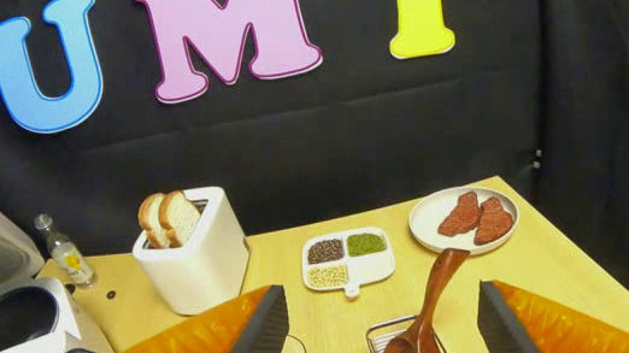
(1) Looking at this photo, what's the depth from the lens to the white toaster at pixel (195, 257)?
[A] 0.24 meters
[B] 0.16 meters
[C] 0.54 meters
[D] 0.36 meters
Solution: [C] 0.54 meters
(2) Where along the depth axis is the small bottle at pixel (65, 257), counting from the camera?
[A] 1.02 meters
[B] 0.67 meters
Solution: [B] 0.67 meters
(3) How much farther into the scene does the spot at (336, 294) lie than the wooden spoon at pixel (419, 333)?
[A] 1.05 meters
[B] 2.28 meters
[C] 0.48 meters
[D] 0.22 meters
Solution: [D] 0.22 meters
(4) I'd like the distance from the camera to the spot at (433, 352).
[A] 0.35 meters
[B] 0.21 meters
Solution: [A] 0.35 meters
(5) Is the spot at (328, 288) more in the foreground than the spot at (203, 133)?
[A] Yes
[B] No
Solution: [A] Yes
